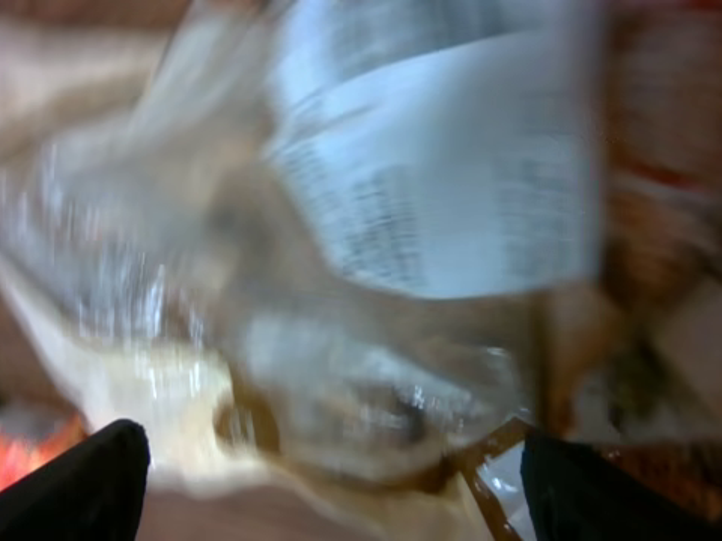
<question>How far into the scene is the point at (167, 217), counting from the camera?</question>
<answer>14.3 cm.</answer>
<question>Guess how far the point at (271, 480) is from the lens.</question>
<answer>14.9 cm.</answer>
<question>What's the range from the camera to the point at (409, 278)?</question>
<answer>11.2 cm.</answer>
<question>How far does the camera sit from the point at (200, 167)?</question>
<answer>13.3 cm.</answer>
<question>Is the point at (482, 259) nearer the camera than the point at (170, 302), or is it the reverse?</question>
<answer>The point at (482, 259).</answer>
